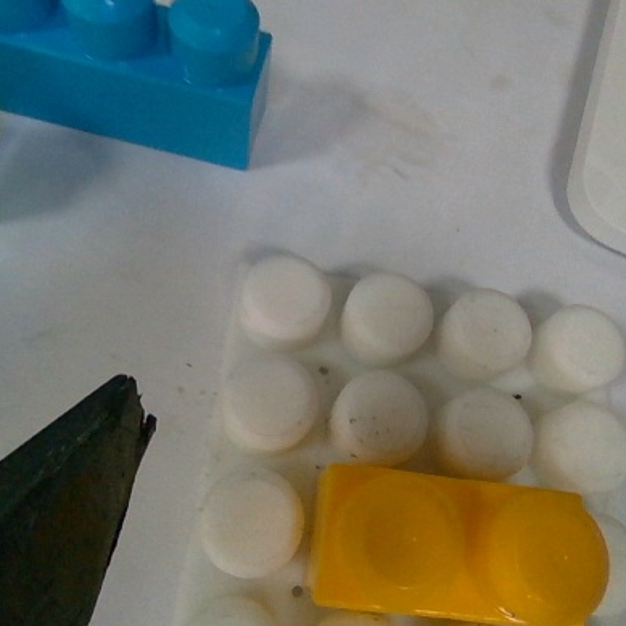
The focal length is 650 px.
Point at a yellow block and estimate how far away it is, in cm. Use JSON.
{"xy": [407, 543], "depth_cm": 13.6}
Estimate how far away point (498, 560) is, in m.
0.136
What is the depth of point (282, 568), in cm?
16.9
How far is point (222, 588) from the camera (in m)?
0.172
